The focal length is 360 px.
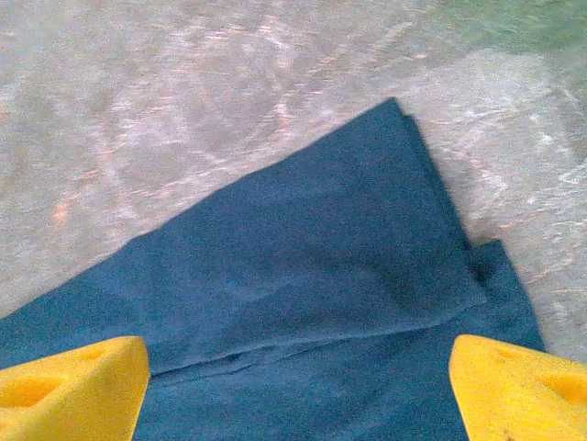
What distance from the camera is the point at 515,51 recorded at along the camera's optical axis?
15.7cm

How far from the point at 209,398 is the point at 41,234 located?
0.611ft

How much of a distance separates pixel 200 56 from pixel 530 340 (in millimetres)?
230

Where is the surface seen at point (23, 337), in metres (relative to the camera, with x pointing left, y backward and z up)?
(0.230, -0.298, -0.101)

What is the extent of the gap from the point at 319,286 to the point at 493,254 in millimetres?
89

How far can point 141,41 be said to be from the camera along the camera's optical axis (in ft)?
0.748

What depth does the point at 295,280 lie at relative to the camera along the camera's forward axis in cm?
20.7

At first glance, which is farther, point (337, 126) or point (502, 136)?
point (337, 126)

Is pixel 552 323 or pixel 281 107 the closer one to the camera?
pixel 552 323

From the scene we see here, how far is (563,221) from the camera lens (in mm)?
158

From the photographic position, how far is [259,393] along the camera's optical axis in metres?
0.223

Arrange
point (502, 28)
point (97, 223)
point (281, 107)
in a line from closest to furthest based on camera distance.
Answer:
point (502, 28)
point (281, 107)
point (97, 223)

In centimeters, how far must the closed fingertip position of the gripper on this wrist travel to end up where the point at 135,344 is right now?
4.1

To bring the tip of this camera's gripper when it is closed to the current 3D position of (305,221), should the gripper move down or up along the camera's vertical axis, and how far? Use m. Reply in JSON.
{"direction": "up", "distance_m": 0.033}

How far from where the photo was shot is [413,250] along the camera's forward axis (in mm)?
179

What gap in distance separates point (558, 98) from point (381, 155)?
3.08 inches

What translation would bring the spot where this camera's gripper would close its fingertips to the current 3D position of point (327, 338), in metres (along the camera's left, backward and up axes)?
(-0.016, -0.104, -0.031)

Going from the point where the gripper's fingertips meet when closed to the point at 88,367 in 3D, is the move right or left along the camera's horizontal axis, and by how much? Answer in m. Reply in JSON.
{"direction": "left", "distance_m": 0.043}

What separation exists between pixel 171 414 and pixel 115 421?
7.99 inches

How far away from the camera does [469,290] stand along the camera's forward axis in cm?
15.4

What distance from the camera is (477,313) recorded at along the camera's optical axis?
167 millimetres

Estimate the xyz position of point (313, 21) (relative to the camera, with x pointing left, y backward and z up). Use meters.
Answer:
(-0.008, -0.188, 0.103)

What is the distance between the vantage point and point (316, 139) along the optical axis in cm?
19.2

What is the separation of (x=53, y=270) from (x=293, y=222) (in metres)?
0.212

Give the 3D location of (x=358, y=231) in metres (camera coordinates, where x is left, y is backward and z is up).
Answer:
(-0.032, -0.190, -0.007)

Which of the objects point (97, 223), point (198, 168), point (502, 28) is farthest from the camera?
point (97, 223)

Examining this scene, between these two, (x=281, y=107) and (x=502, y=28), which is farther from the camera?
(x=281, y=107)
